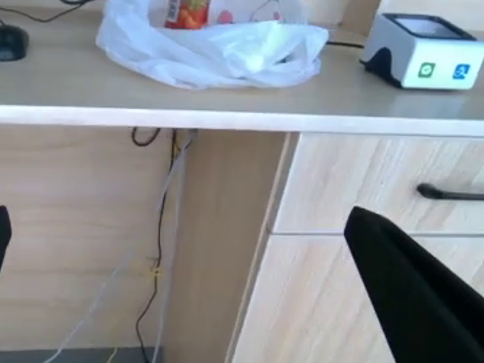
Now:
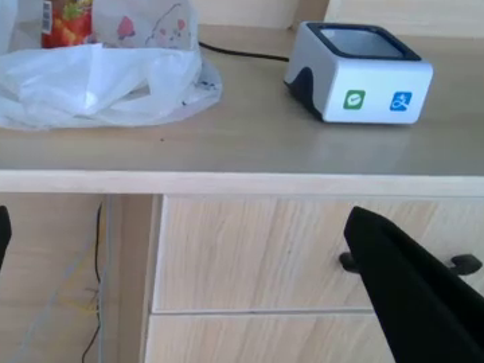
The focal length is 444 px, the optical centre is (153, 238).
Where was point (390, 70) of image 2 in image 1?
[454, 47]
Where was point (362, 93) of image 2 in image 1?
[432, 65]
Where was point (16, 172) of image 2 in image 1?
[205, 112]
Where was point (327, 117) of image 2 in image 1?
[405, 83]
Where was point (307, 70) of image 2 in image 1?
[384, 49]
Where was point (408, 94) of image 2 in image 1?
[466, 66]
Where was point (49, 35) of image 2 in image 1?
[173, 22]
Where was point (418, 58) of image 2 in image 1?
[474, 39]
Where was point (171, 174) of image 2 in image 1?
[311, 115]
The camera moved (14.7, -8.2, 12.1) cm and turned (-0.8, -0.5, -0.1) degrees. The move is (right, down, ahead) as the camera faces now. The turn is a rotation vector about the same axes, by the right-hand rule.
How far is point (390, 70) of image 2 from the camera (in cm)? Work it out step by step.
Match in image 1: (454, 47)
Lens distortion: small
Without the rotation = (454, 47) rotated by (0.8, 0.5, 0.1) degrees = (462, 39)
Disparity in x = 462 − 390 = 72 px
Pixels from centre = 462 − 153 = 309 px
Depth = (focal length × move right − pixels from centre × move ahead) / disparity = (444 × 14.7 − 309 × 12.1) / 72 = (6526.8 − 3738.9) / 72 = 2787.9 / 72 = 38.7 cm
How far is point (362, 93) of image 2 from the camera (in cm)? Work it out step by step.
Match in image 1: (432, 65)
Lens distortion: small
Without the rotation = (432, 65) rotated by (0.8, 0.5, 0.1) degrees = (439, 57)
Disparity in x = 439 − 362 = 77 px
Pixels from centre = 439 − 153 = 286 px
Depth = (focal length × move right − pixels from centre × move ahead) / disparity = (444 × 14.7 − 286 × 12.1) / 77 = (6526.8 − 3460.6) / 77 = 3066.2 / 77 = 39.8 cm
